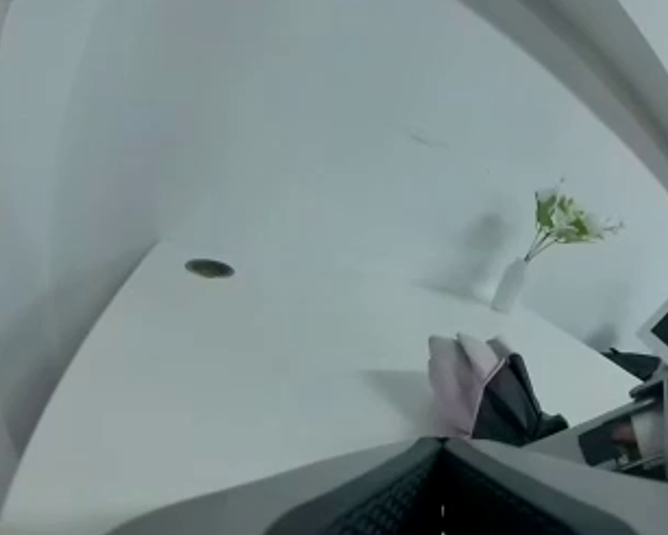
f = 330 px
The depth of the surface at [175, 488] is 17 cm.
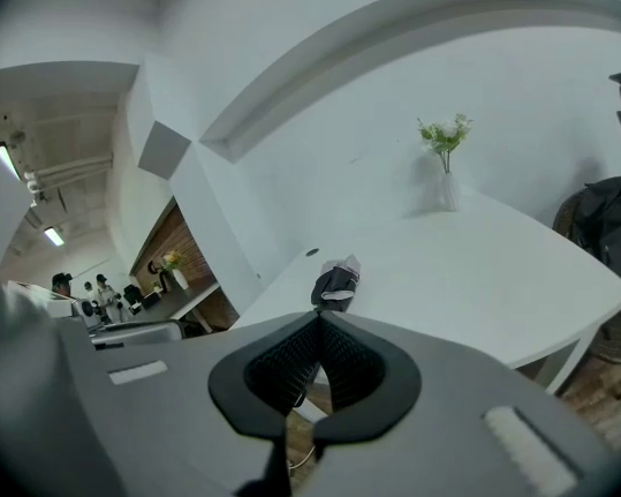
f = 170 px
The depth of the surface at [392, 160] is 54 cm.
